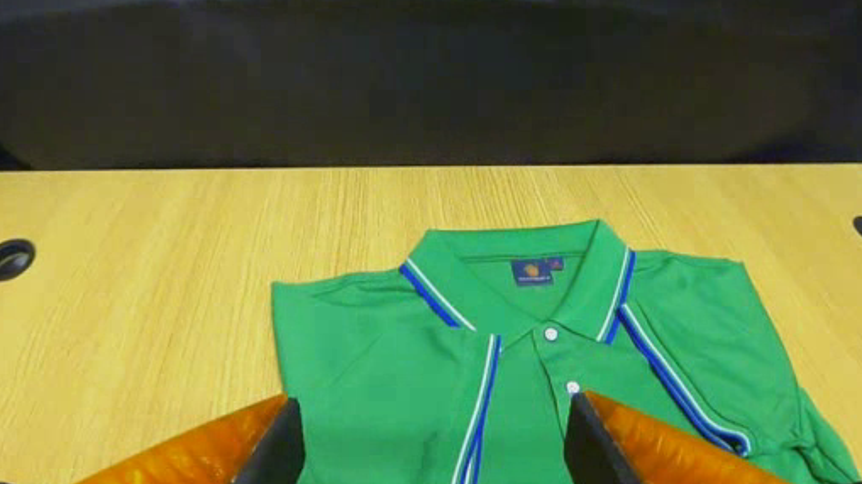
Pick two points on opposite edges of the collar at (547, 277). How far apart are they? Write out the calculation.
Actual size ≈ 16.1 cm
Endpoints: (402, 268), (626, 282)
Size in pixels = √((626 − 402)² + (282 − 268)²) = 224 px
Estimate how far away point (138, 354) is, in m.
0.291
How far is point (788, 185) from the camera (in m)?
0.506
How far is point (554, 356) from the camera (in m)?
0.314
